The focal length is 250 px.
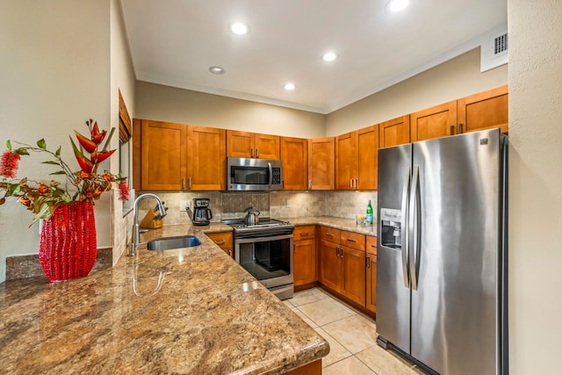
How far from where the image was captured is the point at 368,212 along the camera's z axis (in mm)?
3186

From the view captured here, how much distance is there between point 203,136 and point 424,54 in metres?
2.56

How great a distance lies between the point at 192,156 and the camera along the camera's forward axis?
2.98 metres

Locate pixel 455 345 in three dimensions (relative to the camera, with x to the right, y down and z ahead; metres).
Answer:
(1.15, 1.04, 1.64)

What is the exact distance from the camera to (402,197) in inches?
76.5

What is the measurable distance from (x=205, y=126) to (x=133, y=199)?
131 cm

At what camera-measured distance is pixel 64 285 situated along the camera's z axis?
43.1 inches

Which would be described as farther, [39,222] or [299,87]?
[299,87]

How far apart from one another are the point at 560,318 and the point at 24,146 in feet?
9.21

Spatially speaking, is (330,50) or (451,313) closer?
(451,313)

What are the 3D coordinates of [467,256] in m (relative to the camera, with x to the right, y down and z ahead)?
(1.19, 0.44, 1.58)

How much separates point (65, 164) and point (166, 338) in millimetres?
1091

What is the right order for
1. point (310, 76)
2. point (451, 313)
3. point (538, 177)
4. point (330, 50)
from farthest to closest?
point (310, 76) > point (330, 50) > point (451, 313) > point (538, 177)

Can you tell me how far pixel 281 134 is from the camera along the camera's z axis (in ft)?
12.7

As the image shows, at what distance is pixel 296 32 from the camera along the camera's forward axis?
216 cm

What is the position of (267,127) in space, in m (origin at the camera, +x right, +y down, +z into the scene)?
(-0.20, -0.90, 3.74)

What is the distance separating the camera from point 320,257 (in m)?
3.34

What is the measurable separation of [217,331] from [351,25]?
7.66 feet

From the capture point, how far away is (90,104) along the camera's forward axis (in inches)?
52.5

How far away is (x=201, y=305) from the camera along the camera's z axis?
92 centimetres

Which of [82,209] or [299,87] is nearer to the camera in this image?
[82,209]

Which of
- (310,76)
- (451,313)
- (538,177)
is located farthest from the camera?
(310,76)

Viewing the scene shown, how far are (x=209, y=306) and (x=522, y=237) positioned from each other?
172 centimetres
